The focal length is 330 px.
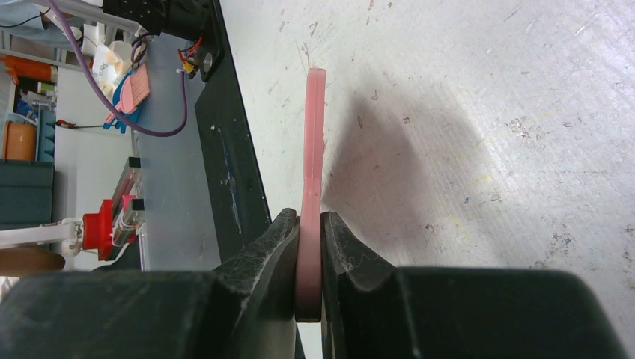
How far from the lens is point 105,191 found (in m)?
2.371

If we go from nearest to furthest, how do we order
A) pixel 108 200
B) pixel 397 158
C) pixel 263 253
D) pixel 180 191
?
pixel 263 253
pixel 397 158
pixel 180 191
pixel 108 200

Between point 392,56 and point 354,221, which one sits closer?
point 392,56

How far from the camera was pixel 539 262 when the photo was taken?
0.552 feet

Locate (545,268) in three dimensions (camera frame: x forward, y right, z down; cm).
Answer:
(17.2, 12.3, 4.8)

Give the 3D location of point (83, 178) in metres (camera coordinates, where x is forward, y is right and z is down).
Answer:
(2.338, -1.684, -0.004)

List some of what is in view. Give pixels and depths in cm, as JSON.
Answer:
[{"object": "brush handle", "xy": [313, 149], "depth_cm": 15.9}, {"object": "scuffed table", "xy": [487, 112], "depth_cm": 19.2}]

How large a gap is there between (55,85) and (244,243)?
317.3 centimetres

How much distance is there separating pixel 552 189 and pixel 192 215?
0.505 metres

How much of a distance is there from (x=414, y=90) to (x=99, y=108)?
3093 mm

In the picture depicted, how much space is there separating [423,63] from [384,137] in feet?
0.193

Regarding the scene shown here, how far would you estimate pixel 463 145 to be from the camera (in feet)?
0.664

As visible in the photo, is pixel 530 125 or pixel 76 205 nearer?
pixel 530 125

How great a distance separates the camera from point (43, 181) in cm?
213.6

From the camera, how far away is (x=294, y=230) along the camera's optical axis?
0.116 m

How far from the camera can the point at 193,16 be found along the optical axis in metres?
0.502

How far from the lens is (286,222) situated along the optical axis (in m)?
0.123

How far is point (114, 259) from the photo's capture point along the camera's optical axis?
1.060 meters
